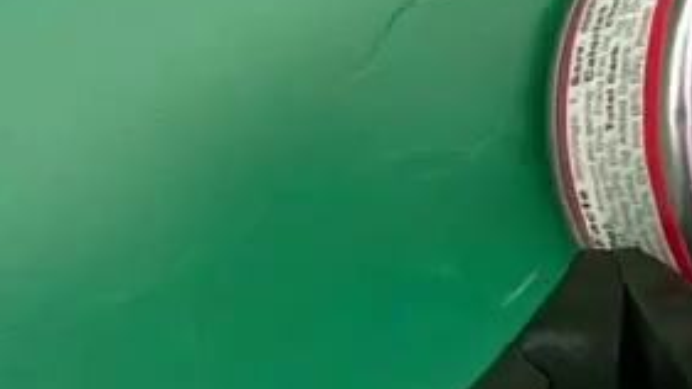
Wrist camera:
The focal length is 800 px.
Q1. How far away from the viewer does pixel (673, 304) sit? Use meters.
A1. 0.080 m

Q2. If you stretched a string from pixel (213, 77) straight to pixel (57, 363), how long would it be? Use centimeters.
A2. 4.3 cm

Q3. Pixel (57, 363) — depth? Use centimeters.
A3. 11.8 cm

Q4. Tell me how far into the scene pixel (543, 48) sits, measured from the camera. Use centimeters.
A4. 12.1 cm

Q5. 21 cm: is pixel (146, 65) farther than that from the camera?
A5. no

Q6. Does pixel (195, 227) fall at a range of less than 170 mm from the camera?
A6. yes

